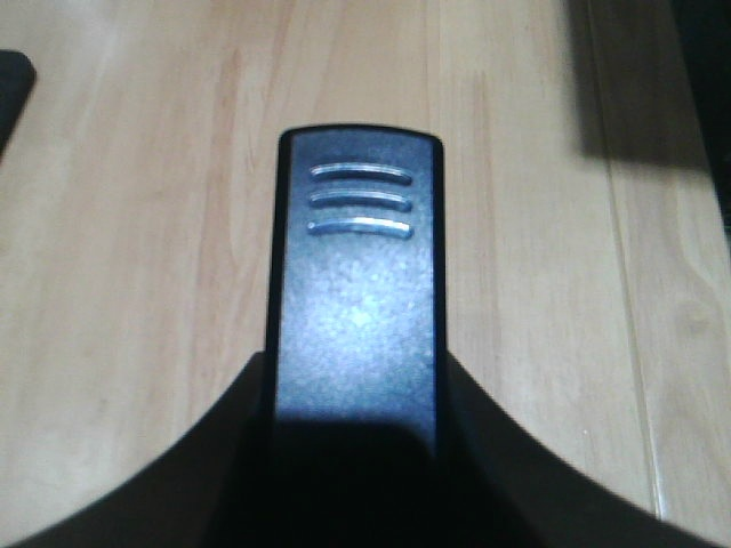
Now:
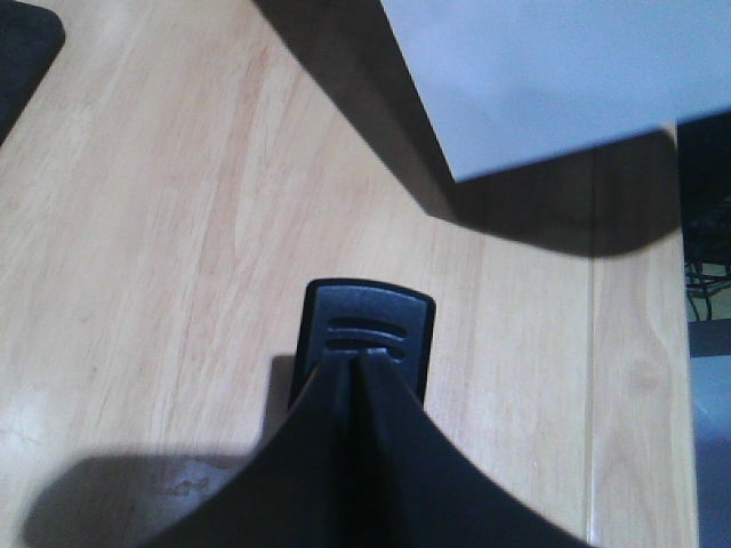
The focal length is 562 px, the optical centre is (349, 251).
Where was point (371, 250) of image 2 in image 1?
hidden
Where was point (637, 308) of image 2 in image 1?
[672, 248]
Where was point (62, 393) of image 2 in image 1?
[74, 430]
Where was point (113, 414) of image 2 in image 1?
[129, 445]
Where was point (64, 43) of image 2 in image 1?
[35, 81]
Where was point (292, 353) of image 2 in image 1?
hidden
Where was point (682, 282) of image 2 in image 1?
[717, 213]
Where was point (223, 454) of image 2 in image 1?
hidden
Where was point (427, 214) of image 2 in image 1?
hidden
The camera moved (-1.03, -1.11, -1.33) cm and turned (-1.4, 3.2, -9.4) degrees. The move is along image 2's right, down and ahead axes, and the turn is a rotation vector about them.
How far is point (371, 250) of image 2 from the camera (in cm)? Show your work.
Same point in image 1: hidden, so can't triangulate
Depth: about 23.2 cm
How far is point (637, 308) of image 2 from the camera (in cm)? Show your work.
Same point in image 1: (672, 248)
Lens distortion: small
Without the rotation = (672, 248) rotated by (1.4, -3.2, 9.4) degrees = (629, 283)
Shift in y = 283 - 308 = -25 px
Pixels from centre = 283 - 251 = 32 px
Depth = (focal length * move down - pixels from centre * move ahead) / shift = (562 * (-1.11) - 32 * (-1.33)) / (-25) = (-623.82 - (-42.56)) / (-25) = -581.26 / (-25) = 23.3 cm
